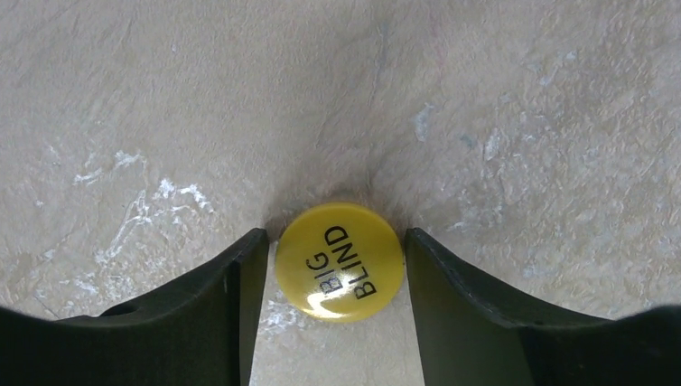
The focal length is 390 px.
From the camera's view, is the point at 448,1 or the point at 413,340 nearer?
the point at 448,1

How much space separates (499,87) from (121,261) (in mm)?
159

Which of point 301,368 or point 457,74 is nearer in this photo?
point 457,74

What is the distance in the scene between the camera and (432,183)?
14.7cm

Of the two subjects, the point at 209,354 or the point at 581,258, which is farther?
the point at 581,258

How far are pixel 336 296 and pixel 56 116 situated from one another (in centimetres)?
12.1

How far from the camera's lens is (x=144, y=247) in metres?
0.156

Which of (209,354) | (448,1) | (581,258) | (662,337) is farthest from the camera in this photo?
(581,258)

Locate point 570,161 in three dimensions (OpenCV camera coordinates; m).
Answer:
(0.085, -0.012, 0.144)

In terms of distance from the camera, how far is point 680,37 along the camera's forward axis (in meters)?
0.131

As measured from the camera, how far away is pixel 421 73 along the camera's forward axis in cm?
13.5

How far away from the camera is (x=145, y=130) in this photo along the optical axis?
0.466 feet

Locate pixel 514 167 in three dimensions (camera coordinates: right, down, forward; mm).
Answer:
(64, -9, 145)

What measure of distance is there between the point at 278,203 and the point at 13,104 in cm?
10.2

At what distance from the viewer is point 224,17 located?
13.1cm

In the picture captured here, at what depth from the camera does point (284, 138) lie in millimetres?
142

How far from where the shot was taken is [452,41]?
0.132 meters

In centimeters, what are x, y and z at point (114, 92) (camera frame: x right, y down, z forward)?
(-8.0, -3.6, 13.8)

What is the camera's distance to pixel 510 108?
0.138m

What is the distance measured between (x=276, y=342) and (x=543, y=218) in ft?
0.394

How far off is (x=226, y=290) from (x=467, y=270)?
0.060 metres

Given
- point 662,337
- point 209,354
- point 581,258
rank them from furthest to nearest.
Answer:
point 581,258
point 209,354
point 662,337

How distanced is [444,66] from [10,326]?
13.1 cm
